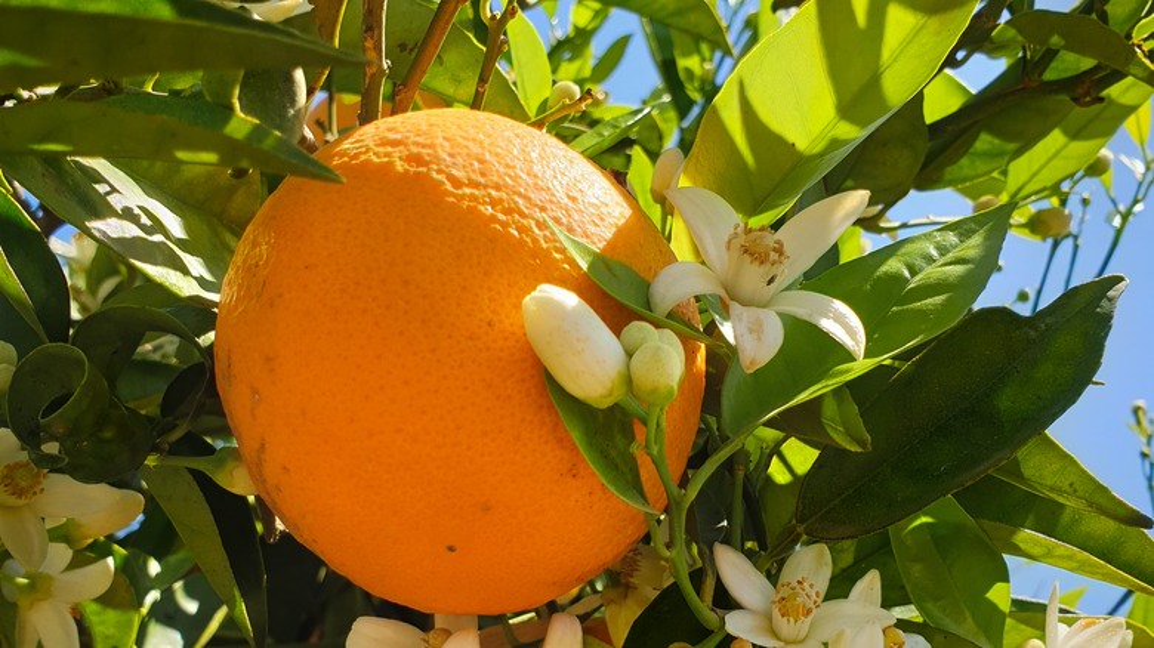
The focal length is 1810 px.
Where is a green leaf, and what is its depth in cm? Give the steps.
Pixel: (960, 412)
Edge pixels: (807, 527), (1123, 284)
Apparent span = √((1123 − 807)² + (527 − 284)²) = 399 px
Actual span ≈ 6.7 cm
Distance = focal length × actual span ÷ apparent span = 1810 × 6.7 ÷ 399 = 30.4 cm
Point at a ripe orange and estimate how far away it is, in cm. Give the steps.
Pixel: (434, 363)
Edge pixels: (407, 114), (460, 611)
Apparent span = √((460 − 407)² + (611 − 114)²) = 500 px
Actual span ≈ 7.3 cm
Distance = focal length × actual span ÷ apparent span = 1810 × 7.3 ÷ 500 = 26.4 cm
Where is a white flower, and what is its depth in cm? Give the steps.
Pixel: (761, 271)
Edge pixels: (665, 268), (860, 320)
Apparent span = √((860 − 665)² + (320 − 268)²) = 202 px
Actual span ≈ 3.2 cm
Distance = focal length × actual span ÷ apparent span = 1810 × 3.2 ÷ 202 = 28.7 cm
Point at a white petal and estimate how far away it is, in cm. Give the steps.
Pixel: (818, 230)
Edge pixels: (778, 278), (860, 190)
Apparent span = √((860 − 778)² + (278 − 190)²) = 120 px
Actual span ≈ 2.0 cm
Distance = focal length × actual span ÷ apparent span = 1810 × 2.0 ÷ 120 = 30.2 cm
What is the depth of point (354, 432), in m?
0.256
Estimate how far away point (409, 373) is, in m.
0.254
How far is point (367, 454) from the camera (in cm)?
25.7
